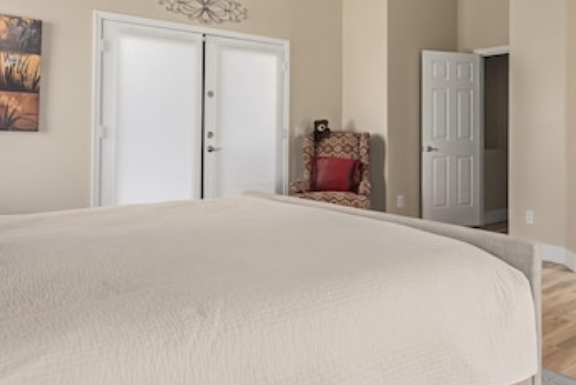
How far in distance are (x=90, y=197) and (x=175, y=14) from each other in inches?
62.7

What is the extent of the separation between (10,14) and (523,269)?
11.6ft

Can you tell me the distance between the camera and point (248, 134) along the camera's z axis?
190 inches

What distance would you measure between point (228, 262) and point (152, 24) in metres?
3.23

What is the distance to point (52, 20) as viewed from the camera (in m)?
3.75

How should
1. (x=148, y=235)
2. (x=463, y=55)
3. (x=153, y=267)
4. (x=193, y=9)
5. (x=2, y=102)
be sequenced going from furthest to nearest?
(x=463, y=55), (x=193, y=9), (x=2, y=102), (x=148, y=235), (x=153, y=267)

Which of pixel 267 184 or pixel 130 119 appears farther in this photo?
pixel 267 184

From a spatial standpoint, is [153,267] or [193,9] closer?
[153,267]

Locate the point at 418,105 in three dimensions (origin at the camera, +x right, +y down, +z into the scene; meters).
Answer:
(1.40, -0.93, 5.38)

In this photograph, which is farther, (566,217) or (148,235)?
(566,217)

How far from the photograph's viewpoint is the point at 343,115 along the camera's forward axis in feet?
17.8

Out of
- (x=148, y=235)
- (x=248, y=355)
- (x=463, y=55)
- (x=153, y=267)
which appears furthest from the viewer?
(x=463, y=55)

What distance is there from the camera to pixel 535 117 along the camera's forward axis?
4.40 meters

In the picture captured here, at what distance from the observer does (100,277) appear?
135cm

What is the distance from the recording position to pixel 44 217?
7.69 feet

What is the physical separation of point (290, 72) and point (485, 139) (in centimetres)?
325

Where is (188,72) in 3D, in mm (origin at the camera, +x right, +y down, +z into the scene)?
(-817, -1019, 4444)

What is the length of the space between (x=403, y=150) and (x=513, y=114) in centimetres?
116

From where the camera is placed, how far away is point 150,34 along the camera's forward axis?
13.8ft

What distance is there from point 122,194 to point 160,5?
1518 millimetres

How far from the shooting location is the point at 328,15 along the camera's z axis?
5.22 meters

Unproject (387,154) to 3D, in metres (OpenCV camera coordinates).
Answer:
(1.00, -0.39, 5.12)

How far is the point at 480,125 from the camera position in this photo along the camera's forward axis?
225 inches
